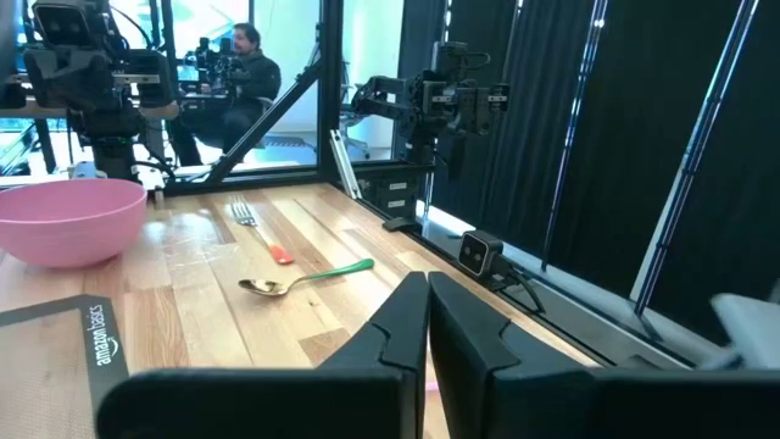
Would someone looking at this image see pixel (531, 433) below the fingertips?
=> yes
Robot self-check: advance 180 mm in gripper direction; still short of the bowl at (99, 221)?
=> yes
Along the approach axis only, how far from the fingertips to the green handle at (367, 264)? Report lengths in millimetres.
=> approximately 365 mm
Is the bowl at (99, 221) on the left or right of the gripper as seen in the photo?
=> left
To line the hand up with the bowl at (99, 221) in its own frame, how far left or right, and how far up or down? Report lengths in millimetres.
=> left 317 mm and down 82 mm
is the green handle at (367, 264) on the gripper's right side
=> no
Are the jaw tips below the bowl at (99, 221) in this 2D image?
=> yes
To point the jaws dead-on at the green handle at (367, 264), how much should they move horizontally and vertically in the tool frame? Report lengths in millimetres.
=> left 44 mm and down 168 mm
